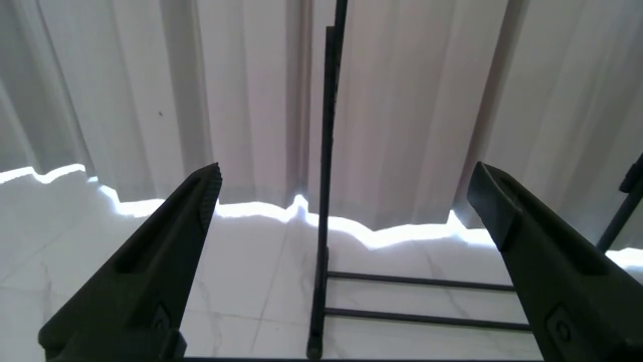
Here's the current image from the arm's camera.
Q: Can you tell if point (442, 194) is closer to the camera than point (455, 317)?
Options: No | Yes
A: No
Q: Estimate the distance from the camera to point (457, 303).
Options: 52 cm | 98 cm | 15 cm | 28 cm
A: 98 cm
Q: how far between point (485, 110) and point (301, 173)
Options: 67 cm | 36 cm
A: 67 cm
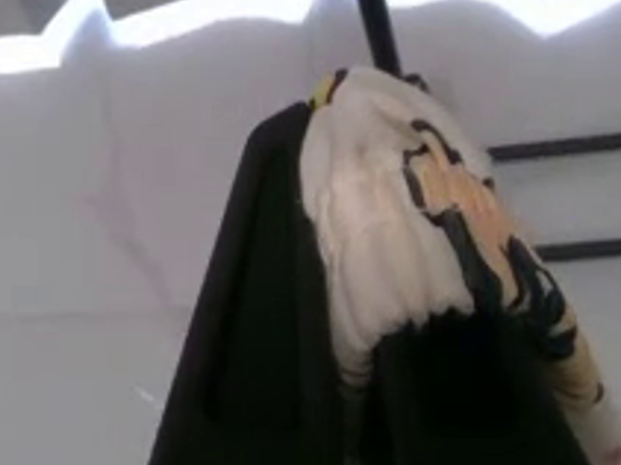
Q: Can you tell if point (133, 431) is closer to the camera than point (119, 48)?
Options: No | Yes
A: Yes
Q: Estimate the distance from the camera to point (86, 266).
Options: 206 cm | 120 cm
A: 120 cm
Q: how far between point (133, 431) and point (466, 63)
Options: 61 cm | 120 cm
A: 61 cm
